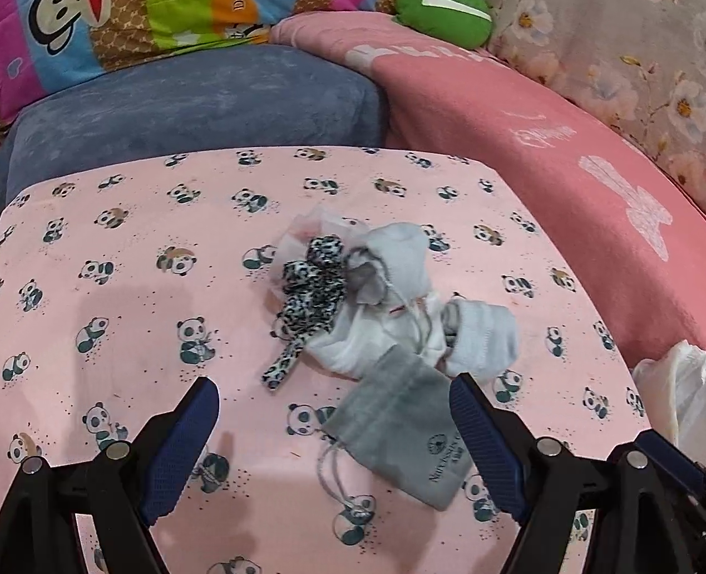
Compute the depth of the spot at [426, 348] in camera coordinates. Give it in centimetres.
~20.7 cm

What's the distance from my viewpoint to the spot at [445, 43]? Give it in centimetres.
~77.9 cm

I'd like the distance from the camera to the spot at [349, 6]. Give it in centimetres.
~76.8 cm

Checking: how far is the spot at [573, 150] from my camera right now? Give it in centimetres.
~47.7 cm

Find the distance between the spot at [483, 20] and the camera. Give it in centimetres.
~83.3 cm

